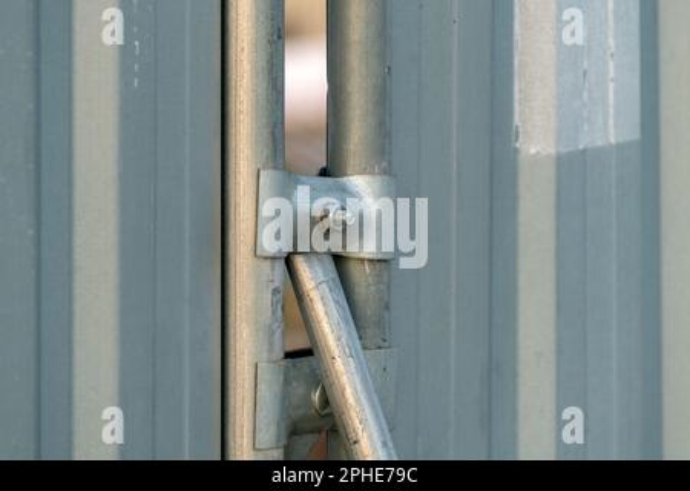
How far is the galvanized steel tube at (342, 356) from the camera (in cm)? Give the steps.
Edge pixels: (306, 254), (373, 460)
Physical size ≈ 13.9 cm
Size in pixels = √((373 - 306)² + (460 - 254)²) = 217 px
Focal length ≈ 4080 px
Distance from the camera = focal length × physical size / size in pixels = 4080 × 13.9 / 217 = 261.3 cm
